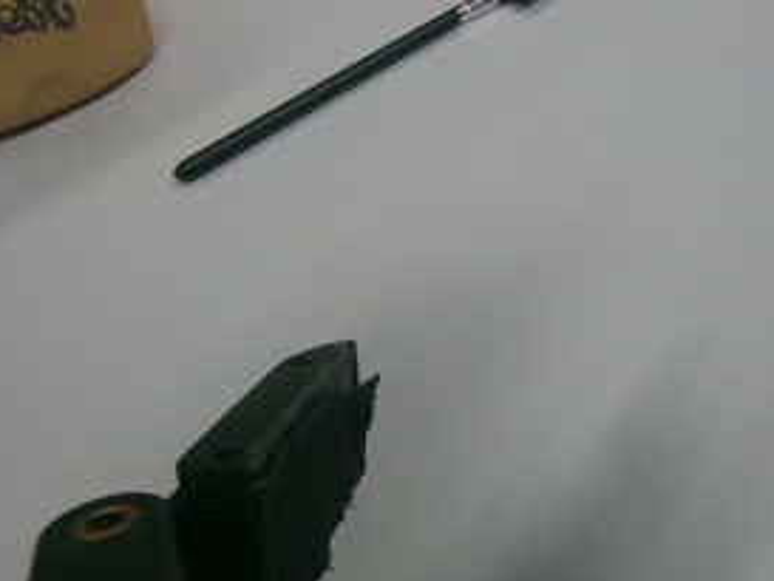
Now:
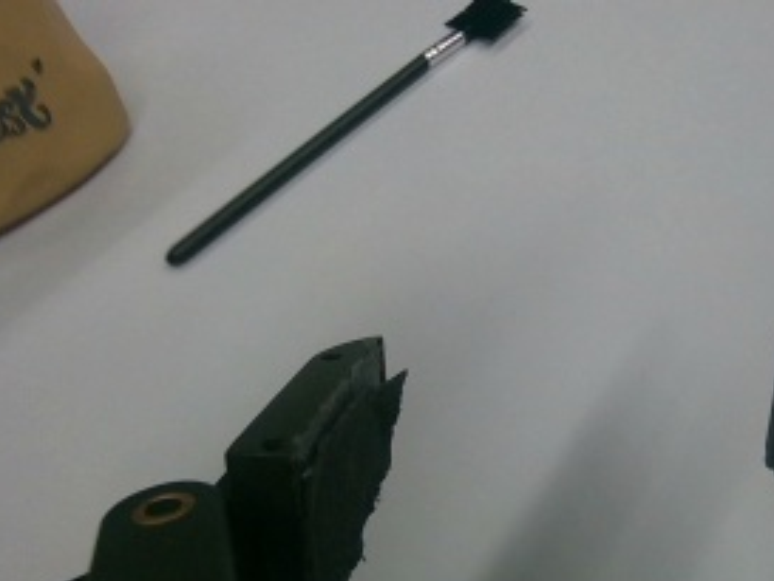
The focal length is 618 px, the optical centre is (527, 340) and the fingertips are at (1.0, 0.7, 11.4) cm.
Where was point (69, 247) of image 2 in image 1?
[78, 155]
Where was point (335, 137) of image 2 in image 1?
[361, 75]
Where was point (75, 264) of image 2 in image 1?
[81, 172]
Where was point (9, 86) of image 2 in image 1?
out of view
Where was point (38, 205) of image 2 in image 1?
[51, 111]
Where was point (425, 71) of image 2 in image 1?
[456, 26]
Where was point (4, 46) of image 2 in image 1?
out of view
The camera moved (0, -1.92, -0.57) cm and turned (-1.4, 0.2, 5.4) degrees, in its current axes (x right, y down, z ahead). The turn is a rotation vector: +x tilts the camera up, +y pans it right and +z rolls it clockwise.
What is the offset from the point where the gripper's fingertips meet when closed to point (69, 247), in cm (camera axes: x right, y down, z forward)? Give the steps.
In image 1: (78, 155)
Lens distortion: small
Corrected for the turn = (78, 155) rotated by (1.4, -0.2, -5.4) degrees = (55, 182)
Disparity in y = 182 − 247 = -65 px
Pixels from centre = 182 − 340 = -158 px
Depth = (focal length × move down − pixels from centre × move ahead) / disparity = (618 × (-1.92) − (-158) × (-0.57)) / (-65) = (-1186.56 − 90.06) / (-65) = -1276.62 / (-65) = 19.6 cm
Right of the camera ≈ -14.7 cm
Down from the camera ≈ -3.0 cm
Offset = (right, down, depth) − fingertips = (-14.7, -3.0, 19.6) − (1.0, 0.7, 11.4) = (-15.7, -3.7, 8.2) cm
Between the fingers? no
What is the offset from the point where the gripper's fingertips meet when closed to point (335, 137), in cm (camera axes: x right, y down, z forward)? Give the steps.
In image 1: (361, 75)
Lens distortion: small
Corrected for the turn = (361, 75) rotated by (1.4, -0.2, -5.4) degrees = (332, 74)
Disparity in y = 74 − 137 = -63 px
Pixels from centre = 74 − 340 = -266 px
Depth = (focal length × move down − pixels from centre × move ahead) / disparity = (618 × (-1.92) − (-266) × (-0.57)) / (-63) = (-1186.56 − 151.62) / (-63) = -1338.18 / (-63) = 21.2 cm
Right of the camera = (x − centre x) × depth / focal length = (335 − 527) × 21.2 / 618 = -6.6 cm
Down from the camera = (y − centre y) × depth / focal length = (137 − 340) × 21.2 / 618 = -7.0 cm
Offset = (right, down, depth) − fingertips = (-6.6, -7.0, 21.2) − (1.0, 0.7, 11.4) = (-7.6, -7.7, 9.8) cm
Between the fingers? no
